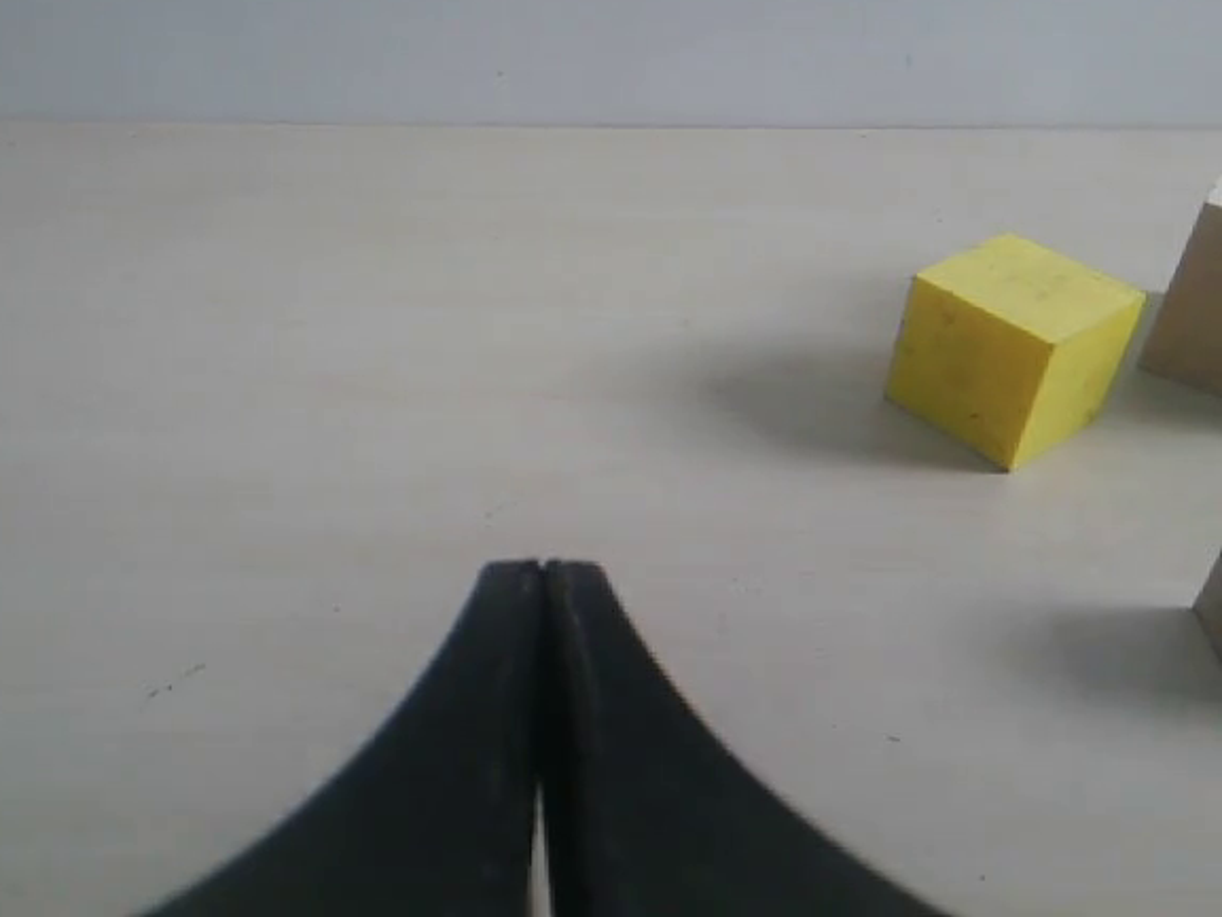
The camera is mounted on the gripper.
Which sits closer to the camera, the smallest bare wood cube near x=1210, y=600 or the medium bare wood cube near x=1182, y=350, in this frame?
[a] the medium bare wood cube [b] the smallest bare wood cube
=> [b]
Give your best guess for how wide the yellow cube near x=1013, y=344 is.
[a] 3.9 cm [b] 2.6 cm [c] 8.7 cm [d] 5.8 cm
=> [c]
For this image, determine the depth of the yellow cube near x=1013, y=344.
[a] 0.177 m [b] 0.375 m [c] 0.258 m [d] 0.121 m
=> [b]
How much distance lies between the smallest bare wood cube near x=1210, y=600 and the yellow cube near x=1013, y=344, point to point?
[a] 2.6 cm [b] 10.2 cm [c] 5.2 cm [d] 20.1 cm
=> [b]
